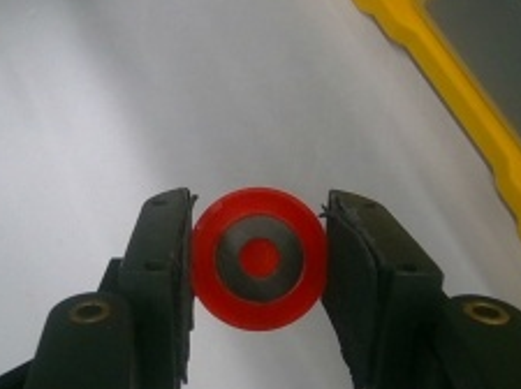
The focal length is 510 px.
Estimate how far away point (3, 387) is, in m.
0.066
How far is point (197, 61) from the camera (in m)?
0.272
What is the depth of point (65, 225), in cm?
25.4
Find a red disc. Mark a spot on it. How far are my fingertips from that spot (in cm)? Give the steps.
Where the fingertips would meet: at (258, 249), depth ≈ 11.2 cm
Red disc: at (246, 313), depth ≈ 8.7 cm
Forward = object depth - fingertip depth = 8.7 - 11.2 = -2.5 cm
Right of the fingertips ≈ -0.4 cm
Down from the fingertips ≈ 1.0 cm
Distance = √(forward² + right² + down²) = √((-2.5)² + (-0.4)² + 1.0²) = 2.7 cm
